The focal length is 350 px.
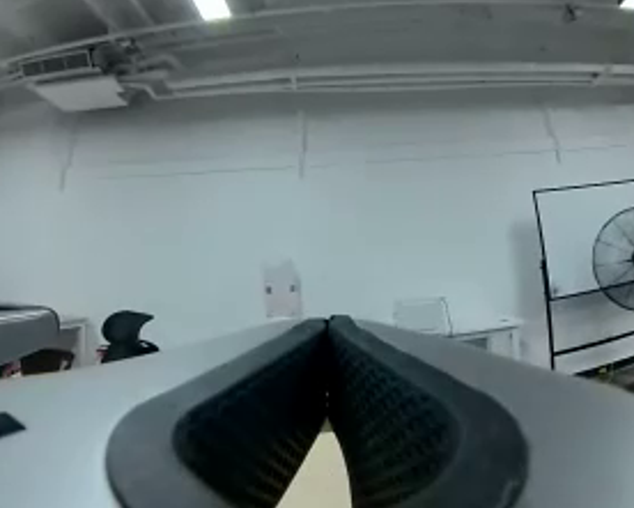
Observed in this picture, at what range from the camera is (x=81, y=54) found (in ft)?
7.503

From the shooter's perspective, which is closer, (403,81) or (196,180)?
(403,81)

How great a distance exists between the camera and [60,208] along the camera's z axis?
3115mm

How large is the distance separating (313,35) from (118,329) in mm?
2885

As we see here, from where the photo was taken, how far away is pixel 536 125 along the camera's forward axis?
2.743 m

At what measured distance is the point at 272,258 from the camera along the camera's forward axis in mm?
2885

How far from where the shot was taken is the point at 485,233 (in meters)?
2.753

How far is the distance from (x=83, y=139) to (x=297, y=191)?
2.380 metres

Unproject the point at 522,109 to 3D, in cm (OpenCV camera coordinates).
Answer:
(196.1, -127.1, 276.5)

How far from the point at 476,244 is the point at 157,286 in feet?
8.892

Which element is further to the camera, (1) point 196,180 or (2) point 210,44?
(1) point 196,180

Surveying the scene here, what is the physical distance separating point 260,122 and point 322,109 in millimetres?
586

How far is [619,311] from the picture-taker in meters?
2.562

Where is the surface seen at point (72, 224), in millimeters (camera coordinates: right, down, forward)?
(-2399, -172, 3084)

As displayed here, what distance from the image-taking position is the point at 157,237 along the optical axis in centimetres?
299.2

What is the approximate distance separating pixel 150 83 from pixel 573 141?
3925 mm

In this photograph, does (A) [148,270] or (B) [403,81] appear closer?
(B) [403,81]

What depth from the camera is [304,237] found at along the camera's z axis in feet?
9.424

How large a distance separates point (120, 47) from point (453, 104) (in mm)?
3028

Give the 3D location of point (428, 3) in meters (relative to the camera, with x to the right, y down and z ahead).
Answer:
(0.759, -1.636, 1.843)

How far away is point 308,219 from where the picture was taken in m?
2.879
